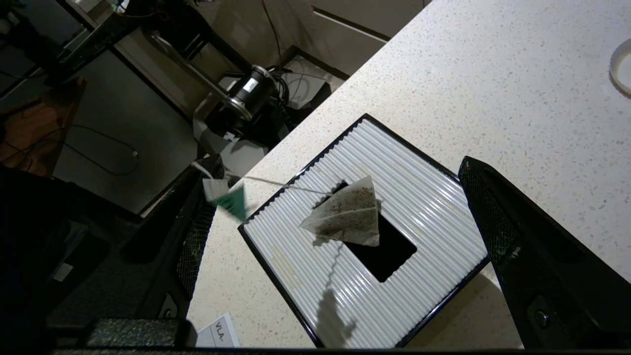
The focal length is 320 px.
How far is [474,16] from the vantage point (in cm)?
45.7

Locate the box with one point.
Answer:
(429, 206)

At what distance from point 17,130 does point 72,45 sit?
29.1 centimetres

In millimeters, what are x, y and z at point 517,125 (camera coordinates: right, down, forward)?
(227, -64, 362)

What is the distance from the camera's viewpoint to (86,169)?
4.751ft

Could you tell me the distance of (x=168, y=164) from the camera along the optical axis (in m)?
1.717

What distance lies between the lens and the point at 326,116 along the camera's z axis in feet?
1.528

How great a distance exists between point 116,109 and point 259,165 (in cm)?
125.6

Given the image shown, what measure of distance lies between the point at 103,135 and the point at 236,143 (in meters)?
0.593

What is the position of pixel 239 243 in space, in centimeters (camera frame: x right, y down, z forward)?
(-9.9, 7.9, 41.5)

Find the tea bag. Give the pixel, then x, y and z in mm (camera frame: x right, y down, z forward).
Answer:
[350,214], at (21, 20, 204)

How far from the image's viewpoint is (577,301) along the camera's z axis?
6.6 centimetres

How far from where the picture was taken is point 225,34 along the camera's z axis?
4.866ft

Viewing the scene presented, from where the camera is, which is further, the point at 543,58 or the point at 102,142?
the point at 102,142

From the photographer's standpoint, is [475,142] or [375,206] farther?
[475,142]

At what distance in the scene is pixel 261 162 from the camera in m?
0.468

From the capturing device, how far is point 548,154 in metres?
0.335

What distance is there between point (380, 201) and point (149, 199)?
1.817m

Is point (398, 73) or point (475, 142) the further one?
point (398, 73)
